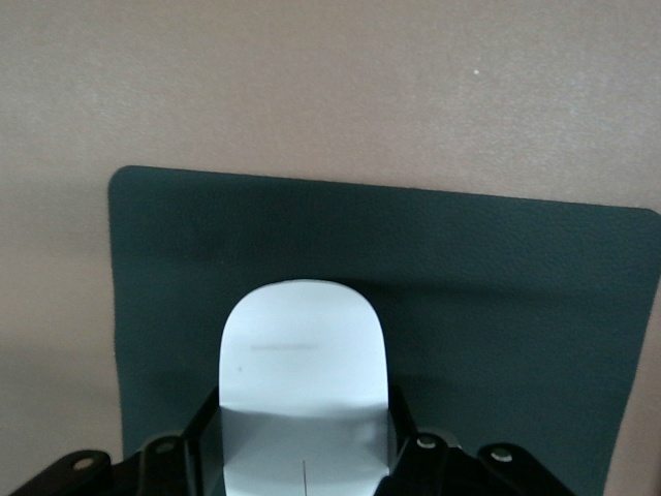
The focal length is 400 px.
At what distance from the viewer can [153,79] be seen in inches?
5.70

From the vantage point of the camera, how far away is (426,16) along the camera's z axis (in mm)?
130

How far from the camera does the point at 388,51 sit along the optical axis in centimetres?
13.4

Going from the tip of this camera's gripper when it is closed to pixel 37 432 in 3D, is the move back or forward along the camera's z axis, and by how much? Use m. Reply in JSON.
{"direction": "forward", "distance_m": 0.023}

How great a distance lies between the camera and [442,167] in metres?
0.140

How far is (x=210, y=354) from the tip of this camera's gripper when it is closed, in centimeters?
4.6

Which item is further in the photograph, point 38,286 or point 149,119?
point 38,286

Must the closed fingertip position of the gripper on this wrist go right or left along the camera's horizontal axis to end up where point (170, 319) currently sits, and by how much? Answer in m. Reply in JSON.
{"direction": "left", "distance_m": 0.057}

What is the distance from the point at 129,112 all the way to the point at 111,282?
0.227 feet

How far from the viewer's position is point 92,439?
0.184 m

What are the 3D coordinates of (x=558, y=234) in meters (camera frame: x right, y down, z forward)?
(0.080, -0.007, 0.141)

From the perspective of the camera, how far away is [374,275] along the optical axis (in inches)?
5.99

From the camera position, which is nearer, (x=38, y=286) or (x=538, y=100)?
(x=538, y=100)

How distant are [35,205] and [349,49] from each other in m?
0.139

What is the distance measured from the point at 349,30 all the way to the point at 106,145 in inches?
3.93

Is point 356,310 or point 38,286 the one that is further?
point 38,286

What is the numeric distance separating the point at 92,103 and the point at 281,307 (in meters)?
0.105

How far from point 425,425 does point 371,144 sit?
11.4 cm

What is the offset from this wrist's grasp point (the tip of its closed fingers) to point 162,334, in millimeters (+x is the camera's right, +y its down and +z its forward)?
(-62, -28, 4)

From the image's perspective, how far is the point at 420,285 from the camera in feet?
0.495

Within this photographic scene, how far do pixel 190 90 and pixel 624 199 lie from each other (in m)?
0.157

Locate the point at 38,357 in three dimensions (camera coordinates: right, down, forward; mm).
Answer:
(-132, 47, 177)

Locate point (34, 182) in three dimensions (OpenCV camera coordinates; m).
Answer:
(-0.120, -0.028, 0.159)

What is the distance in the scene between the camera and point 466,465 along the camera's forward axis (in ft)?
0.358

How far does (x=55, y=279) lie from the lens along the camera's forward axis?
0.551ft
